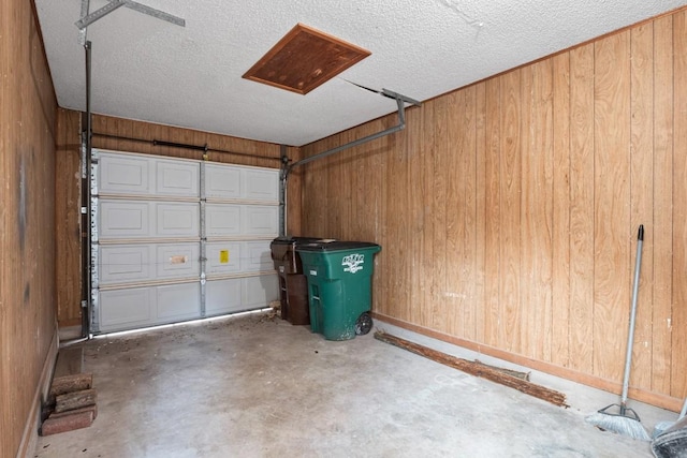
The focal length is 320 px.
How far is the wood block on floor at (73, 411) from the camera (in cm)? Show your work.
Edge pixels: (49, 415), (96, 415)
Real span ~ 32.2 cm
Span in pixels = 96 - 49 = 47 px
Distance = focal length * real span / span in pixels = 320 * 32.2 / 47 = 219.2 cm
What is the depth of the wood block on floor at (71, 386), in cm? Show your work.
Edge pixels: (50, 388), (93, 378)
Real span ~ 32.3 cm
Span in pixels = sqrt((93 - 50)**2 + (388 - 378)**2) = 44 px
Distance = focal length * real span / span in pixels = 320 * 32.3 / 44 = 234.9 cm
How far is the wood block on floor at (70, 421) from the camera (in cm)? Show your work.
Edge pixels: (41, 427), (93, 416)
Real span ~ 35.1 cm
Span in pixels = sqrt((93 - 41)**2 + (427 - 416)**2) = 53 px
Distance = focal length * real span / span in pixels = 320 * 35.1 / 53 = 211.9 cm
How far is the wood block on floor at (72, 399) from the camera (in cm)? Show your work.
Edge pixels: (54, 405), (96, 396)
Real span ~ 29.5 cm
Span in pixels = sqrt((96 - 54)**2 + (405 - 396)**2) = 43 px
Distance = focal length * real span / span in pixels = 320 * 29.5 / 43 = 219.5 cm
